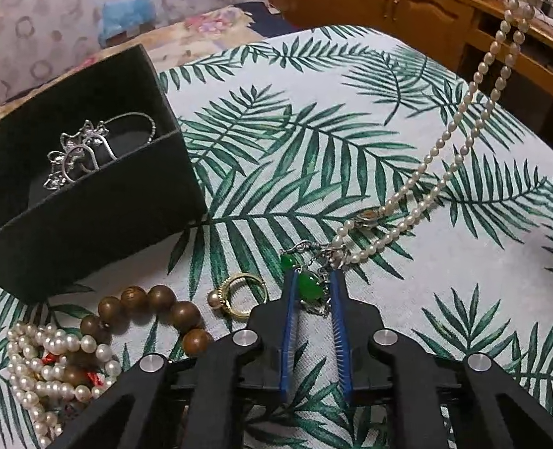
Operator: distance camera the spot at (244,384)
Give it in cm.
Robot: approximately 6.8 centimeters
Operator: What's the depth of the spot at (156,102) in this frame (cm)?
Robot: approximately 18.1 centimeters
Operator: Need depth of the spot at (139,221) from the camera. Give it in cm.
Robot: approximately 13.6 centimeters
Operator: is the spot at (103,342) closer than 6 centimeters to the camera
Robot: no
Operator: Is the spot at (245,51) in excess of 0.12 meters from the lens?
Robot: yes
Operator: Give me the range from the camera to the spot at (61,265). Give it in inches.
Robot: approximately 5.0 inches
